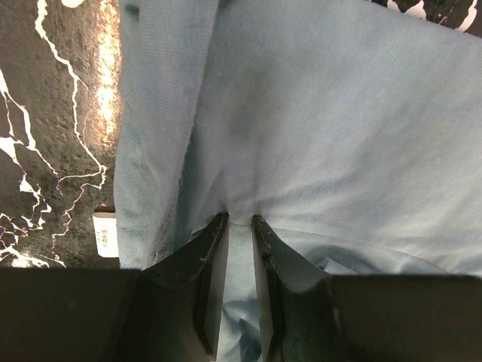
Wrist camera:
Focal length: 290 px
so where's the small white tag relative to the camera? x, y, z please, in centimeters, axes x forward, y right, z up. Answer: (14.2, -6.7, -1.8)
